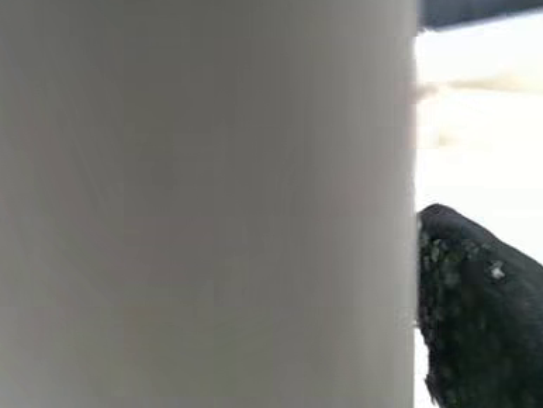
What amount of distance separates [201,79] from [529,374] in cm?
4.9

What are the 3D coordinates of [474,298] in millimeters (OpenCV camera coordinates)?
(25, 12, 74)

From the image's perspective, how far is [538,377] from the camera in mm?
65

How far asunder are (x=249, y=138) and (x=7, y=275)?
0.077 feet

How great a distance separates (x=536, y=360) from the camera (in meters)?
0.07

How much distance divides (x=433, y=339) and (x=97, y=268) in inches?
2.07

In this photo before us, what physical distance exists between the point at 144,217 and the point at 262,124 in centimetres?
1.2

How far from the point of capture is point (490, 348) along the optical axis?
0.07 metres

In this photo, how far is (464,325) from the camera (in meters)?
0.08

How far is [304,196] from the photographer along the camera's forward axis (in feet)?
0.17

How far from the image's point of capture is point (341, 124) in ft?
0.17

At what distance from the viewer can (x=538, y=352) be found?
65 millimetres

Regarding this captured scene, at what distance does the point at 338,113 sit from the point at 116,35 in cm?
2.1

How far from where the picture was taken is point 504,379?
69 mm

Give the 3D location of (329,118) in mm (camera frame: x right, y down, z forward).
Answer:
(5, -8, 51)

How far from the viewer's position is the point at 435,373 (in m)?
0.08

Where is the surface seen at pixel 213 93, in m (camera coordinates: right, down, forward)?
(-0.005, -0.009, 0.045)
